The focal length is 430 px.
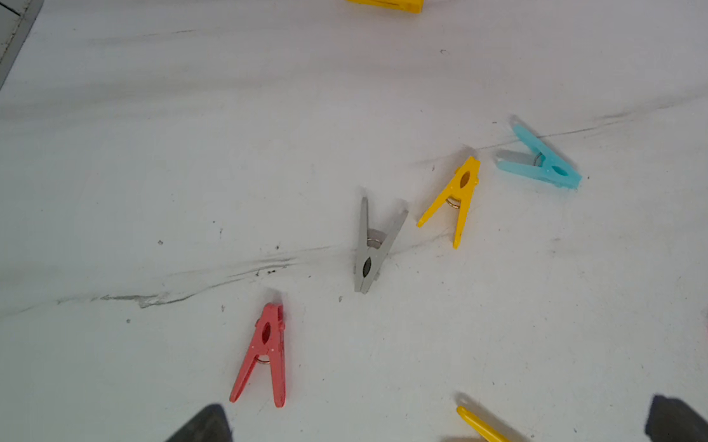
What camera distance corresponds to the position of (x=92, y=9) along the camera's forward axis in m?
0.312

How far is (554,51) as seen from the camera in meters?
0.276

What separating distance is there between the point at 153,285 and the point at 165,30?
0.522ft

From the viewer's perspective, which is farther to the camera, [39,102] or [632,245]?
[39,102]

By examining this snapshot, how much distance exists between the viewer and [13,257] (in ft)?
1.006

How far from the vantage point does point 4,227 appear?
1.012 ft

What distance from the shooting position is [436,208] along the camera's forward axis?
0.914ft

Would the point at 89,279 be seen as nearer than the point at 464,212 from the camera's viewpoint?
No

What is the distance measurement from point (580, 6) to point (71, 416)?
1.355ft

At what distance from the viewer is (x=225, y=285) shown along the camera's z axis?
0.291 meters

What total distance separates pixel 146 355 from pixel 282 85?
17.8 centimetres

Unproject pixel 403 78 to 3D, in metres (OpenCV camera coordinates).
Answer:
(0.036, -0.092, 0.286)

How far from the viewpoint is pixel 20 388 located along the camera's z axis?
11.86 inches

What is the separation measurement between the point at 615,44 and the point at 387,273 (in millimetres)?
223

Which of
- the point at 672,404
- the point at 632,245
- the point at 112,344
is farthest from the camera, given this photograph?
the point at 112,344

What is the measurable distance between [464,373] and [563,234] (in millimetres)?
106

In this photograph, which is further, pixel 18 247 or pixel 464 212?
pixel 18 247

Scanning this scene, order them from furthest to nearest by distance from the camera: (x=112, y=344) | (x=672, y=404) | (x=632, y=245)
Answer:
(x=112, y=344)
(x=632, y=245)
(x=672, y=404)

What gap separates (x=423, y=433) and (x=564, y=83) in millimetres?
236

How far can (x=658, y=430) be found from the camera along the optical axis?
84mm

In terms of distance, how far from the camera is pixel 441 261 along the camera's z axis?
10.90 inches

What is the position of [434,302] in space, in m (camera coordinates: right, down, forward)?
(0.055, 0.049, 0.276)

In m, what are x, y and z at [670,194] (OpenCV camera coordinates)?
(0.219, -0.016, 0.262)
